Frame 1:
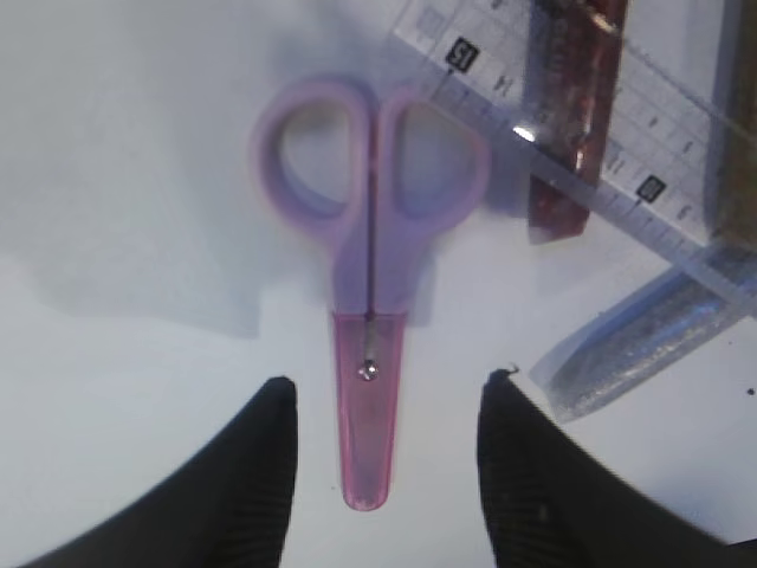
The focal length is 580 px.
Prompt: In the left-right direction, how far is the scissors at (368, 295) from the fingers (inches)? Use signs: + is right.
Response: -0.2

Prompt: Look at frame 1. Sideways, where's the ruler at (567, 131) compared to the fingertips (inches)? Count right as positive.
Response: 1.4

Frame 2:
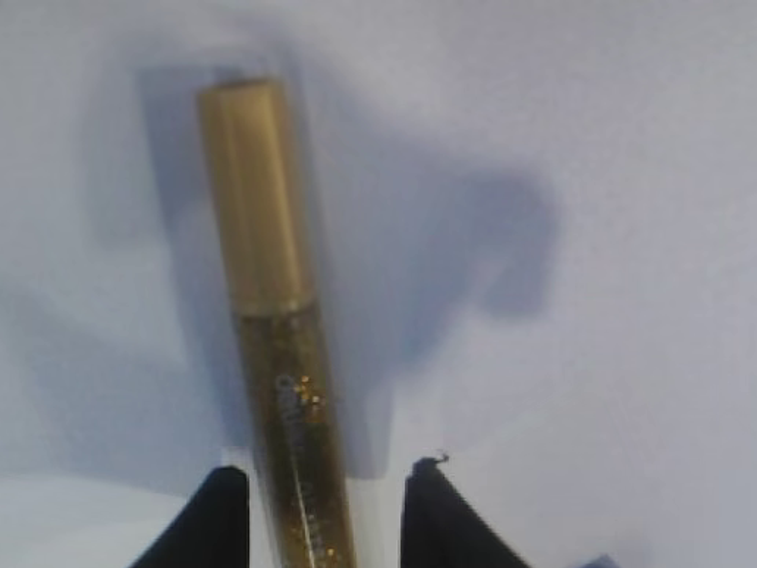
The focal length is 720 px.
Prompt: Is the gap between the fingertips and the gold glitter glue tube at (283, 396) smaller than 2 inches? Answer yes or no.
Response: Yes

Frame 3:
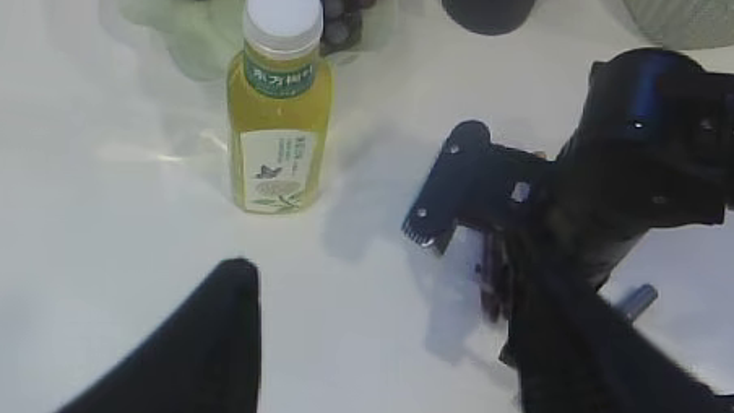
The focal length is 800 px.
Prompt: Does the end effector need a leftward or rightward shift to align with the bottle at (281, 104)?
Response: left

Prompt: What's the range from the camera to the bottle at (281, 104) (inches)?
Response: 17.2

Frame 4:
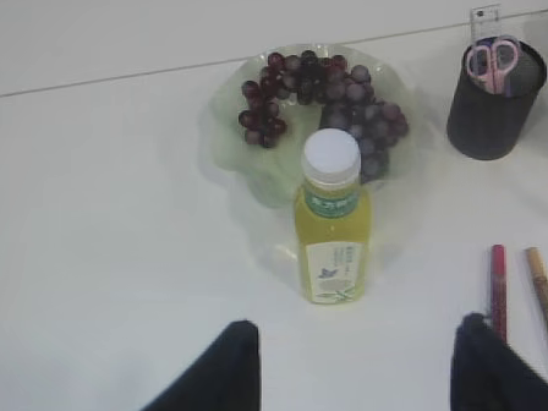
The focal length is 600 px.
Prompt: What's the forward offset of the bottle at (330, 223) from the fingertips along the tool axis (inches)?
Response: 12.1

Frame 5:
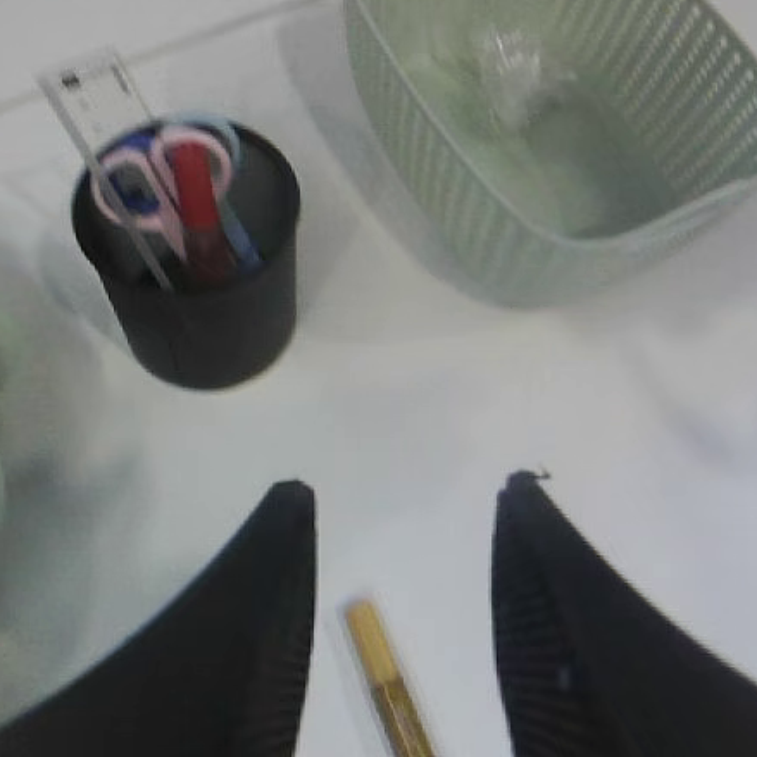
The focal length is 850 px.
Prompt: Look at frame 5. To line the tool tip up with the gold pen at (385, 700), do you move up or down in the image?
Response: down

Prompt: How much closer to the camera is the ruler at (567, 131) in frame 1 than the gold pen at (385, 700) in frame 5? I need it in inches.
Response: 8.2

